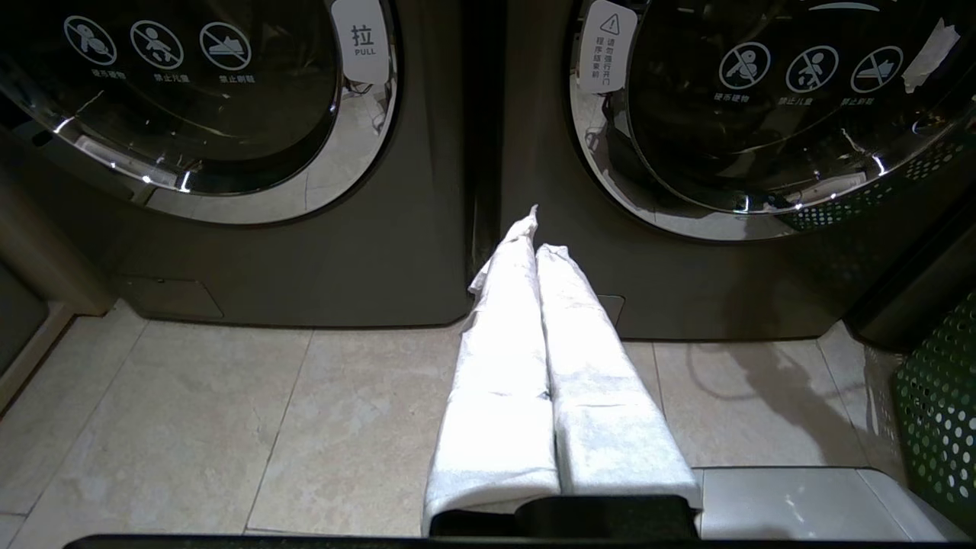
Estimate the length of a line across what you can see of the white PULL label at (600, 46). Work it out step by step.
Actual size ≈ 5.4 cm
Edge pixels: (580, 43), (628, 52)
Size in the image = sqrt((628 - 580)^2 + (52 - 43)^2) = 49 px
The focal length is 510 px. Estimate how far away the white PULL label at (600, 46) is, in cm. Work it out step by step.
Distance = focal length * actual size / size in the image = 510 * 5.4 / 49 = 56.2 cm
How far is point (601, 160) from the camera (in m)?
0.663
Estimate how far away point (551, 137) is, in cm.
65.2
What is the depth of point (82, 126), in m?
0.655
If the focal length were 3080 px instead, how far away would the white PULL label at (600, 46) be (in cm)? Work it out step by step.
Distance = focal length * actual size / size in the image = 3080 * 5.4 / 49 = 339.4 cm
